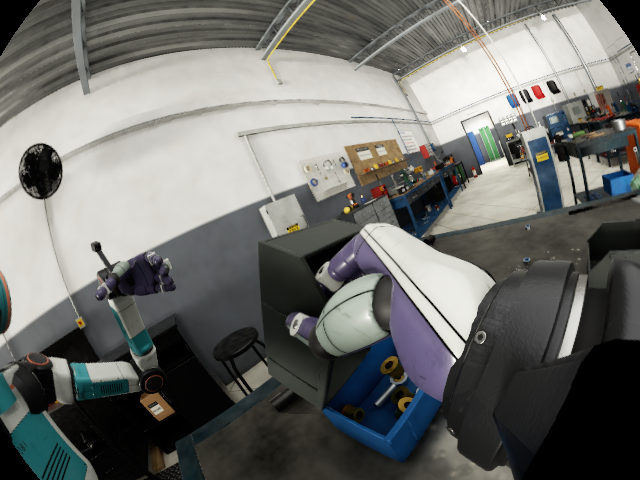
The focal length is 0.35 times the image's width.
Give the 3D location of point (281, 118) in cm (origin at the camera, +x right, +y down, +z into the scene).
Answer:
(-55.5, -175.2, 284.5)

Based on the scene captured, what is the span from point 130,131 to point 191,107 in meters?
0.779

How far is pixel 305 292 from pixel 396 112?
6596mm

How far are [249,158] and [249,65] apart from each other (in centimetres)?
178.9

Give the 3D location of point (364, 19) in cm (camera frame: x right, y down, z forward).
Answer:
(89.1, -441.6, 281.6)

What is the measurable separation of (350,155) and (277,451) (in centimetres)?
382.2

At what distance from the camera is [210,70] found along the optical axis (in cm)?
221.9

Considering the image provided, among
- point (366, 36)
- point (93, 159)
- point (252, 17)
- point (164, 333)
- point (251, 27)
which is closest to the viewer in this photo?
point (164, 333)

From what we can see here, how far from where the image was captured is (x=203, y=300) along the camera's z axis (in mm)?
1929

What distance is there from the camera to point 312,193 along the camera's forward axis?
296.8 centimetres

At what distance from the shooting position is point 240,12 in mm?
1756

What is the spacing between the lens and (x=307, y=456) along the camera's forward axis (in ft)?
0.660

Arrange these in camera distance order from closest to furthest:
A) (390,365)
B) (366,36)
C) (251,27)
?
(390,365) → (251,27) → (366,36)

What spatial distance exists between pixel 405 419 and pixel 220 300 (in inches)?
87.34

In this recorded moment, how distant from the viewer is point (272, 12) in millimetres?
2017

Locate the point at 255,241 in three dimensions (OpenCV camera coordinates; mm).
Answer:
(-710, 17, 2377)

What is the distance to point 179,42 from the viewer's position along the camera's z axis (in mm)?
1736

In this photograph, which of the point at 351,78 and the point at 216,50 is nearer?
the point at 216,50

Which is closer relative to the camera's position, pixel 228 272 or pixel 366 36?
pixel 228 272

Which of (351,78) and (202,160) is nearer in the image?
(202,160)

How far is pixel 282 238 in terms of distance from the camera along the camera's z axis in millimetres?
185

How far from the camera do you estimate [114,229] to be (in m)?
1.463

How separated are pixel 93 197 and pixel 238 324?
202.7 centimetres
